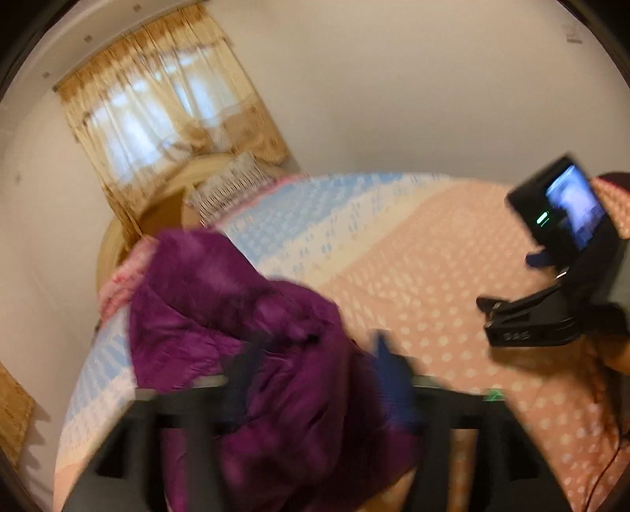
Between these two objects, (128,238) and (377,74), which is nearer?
(377,74)

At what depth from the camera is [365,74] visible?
113.7cm

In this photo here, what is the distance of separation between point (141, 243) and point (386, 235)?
1.675m

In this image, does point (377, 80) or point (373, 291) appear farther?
point (377, 80)

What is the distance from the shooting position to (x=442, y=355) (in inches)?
7.32

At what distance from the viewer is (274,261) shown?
0.524 metres

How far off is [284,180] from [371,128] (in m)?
0.730

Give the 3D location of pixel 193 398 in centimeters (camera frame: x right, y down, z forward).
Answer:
(-3.8, 4.0, 6.1)

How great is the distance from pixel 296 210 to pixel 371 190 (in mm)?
262

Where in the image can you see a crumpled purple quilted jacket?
[244, 314]

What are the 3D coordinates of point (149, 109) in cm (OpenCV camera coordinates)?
(-120.6, -116.4, 113.6)

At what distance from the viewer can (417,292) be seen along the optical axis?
0.263 m

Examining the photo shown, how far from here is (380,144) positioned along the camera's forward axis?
4.974ft

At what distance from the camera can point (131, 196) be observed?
1.295m

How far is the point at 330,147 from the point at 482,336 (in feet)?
6.695

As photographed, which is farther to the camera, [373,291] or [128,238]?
[128,238]

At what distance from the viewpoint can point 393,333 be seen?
23.4 centimetres

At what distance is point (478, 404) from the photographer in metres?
0.056
